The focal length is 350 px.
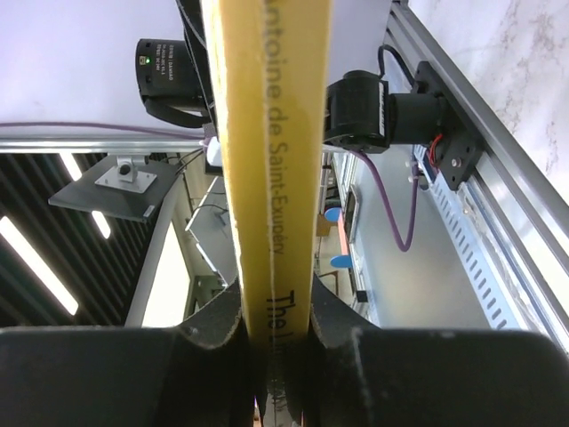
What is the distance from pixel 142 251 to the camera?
399.6 centimetres

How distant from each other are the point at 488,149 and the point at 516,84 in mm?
63

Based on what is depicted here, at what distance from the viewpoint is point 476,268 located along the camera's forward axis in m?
0.357

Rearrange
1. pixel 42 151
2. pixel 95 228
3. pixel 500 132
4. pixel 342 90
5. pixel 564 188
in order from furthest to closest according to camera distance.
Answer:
pixel 95 228, pixel 42 151, pixel 342 90, pixel 500 132, pixel 564 188

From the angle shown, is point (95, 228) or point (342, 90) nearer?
point (342, 90)

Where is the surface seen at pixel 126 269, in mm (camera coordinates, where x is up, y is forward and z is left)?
(-617, 3819, 1725)

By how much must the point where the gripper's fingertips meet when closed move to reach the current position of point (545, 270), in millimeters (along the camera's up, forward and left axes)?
(-24, 119, -207)

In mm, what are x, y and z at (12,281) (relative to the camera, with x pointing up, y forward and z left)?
(-469, 2390, 1879)

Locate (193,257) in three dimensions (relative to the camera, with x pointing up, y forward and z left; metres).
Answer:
(-0.513, 4.110, 1.058)

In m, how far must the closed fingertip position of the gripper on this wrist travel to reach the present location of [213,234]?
0.741

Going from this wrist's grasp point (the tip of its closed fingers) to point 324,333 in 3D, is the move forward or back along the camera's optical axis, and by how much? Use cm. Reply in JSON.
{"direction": "back", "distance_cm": 7.7}

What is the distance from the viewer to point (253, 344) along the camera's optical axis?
3.29 inches

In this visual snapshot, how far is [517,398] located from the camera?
0.098ft

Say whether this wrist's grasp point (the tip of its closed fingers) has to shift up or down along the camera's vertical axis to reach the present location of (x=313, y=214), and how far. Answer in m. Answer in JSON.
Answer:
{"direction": "up", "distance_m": 0.021}

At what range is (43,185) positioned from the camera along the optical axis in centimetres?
265.3

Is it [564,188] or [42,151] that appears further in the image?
[42,151]

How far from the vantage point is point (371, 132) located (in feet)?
1.266

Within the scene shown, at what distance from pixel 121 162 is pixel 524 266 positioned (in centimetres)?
81.8

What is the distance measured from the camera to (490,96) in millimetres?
339

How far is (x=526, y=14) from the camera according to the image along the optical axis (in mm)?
289

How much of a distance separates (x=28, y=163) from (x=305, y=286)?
3.110 meters

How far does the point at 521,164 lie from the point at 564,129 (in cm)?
4.9

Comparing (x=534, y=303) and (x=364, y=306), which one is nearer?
(x=534, y=303)

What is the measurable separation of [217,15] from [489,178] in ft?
1.198

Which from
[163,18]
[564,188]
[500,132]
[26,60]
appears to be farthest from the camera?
[26,60]

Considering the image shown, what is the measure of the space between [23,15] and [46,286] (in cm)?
261.8

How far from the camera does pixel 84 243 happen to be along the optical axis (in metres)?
3.178
